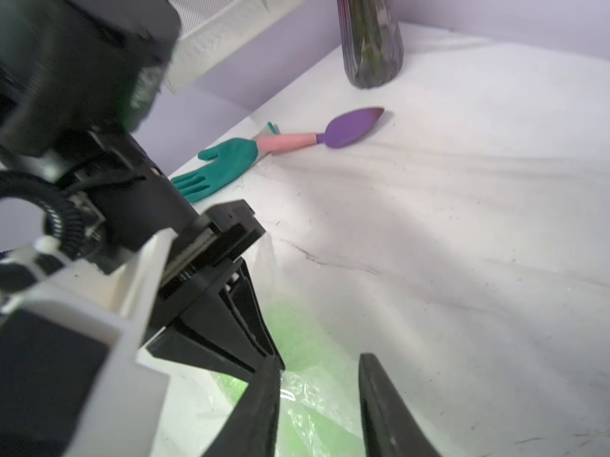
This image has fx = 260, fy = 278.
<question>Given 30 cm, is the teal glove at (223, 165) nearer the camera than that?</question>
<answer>no</answer>
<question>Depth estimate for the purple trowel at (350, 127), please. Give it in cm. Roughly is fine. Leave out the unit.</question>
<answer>41</answer>
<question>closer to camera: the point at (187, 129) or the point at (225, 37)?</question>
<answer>point at (225, 37)</answer>
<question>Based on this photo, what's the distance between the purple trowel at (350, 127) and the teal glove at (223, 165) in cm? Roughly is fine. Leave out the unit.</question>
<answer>24</answer>
